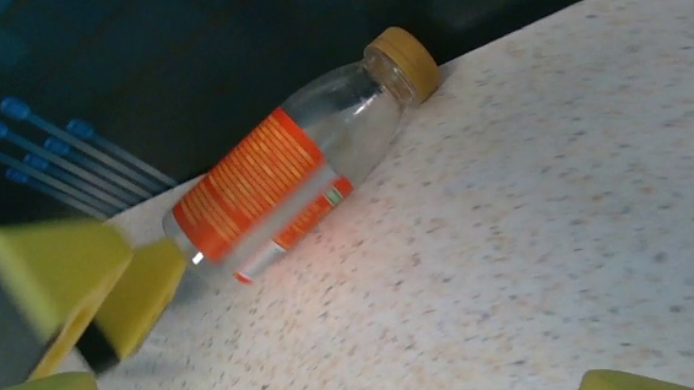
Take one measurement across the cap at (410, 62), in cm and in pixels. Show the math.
Actual size: about 3.9 cm
Opposite edges: (381, 34), (435, 87)
Apparent size = sqrt((435 - 381)^2 + (87 - 34)^2) = 76 px
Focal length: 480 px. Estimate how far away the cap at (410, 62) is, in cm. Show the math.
Depth = focal length * actual size / apparent size = 480 * 3.9 / 76 = 24.6 cm
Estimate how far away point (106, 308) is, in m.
0.243
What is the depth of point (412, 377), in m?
0.203
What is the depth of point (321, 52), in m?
0.275
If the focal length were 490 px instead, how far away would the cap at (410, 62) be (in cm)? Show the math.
Depth = focal length * actual size / apparent size = 490 * 3.9 / 76 = 25.1 cm
